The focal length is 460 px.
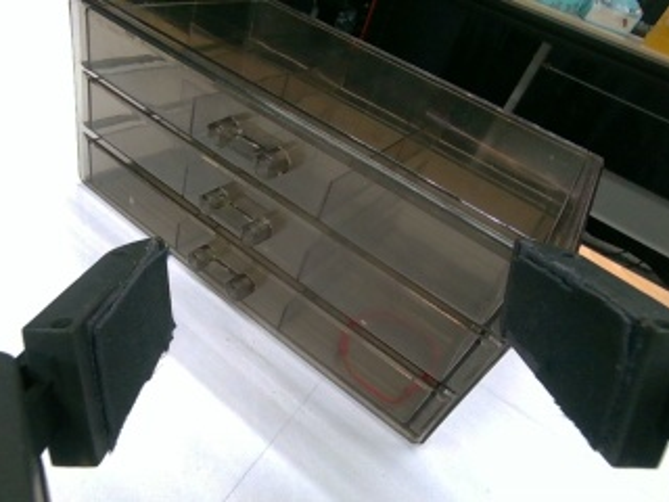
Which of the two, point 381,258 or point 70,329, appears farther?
point 381,258

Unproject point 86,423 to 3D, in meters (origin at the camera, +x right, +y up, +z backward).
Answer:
(-0.037, -0.026, -0.065)

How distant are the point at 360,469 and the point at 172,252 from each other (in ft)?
0.459

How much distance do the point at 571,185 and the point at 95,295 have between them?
23.7 centimetres

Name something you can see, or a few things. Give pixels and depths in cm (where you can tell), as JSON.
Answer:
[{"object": "red ring", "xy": [385, 356]}, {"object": "drawer box", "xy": [318, 178], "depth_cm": 16.9}, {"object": "small clear handle", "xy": [237, 214]}]

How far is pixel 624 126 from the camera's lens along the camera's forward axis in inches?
53.98

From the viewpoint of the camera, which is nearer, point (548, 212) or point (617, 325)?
point (617, 325)

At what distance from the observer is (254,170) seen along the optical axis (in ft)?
0.563

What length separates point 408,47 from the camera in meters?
1.318

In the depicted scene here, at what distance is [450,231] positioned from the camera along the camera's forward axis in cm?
15.1

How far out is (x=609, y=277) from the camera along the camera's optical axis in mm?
85

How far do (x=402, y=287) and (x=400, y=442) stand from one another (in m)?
0.075

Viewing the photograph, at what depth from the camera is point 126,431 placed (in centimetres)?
16.4

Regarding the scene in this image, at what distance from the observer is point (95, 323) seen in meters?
0.066

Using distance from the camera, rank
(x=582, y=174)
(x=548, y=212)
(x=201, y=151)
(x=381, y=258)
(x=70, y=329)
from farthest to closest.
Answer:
(x=548, y=212)
(x=582, y=174)
(x=201, y=151)
(x=381, y=258)
(x=70, y=329)

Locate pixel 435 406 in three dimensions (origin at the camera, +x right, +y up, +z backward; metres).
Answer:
(0.040, -0.062, -0.183)

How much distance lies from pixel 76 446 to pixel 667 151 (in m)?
1.645

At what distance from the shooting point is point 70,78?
340 mm
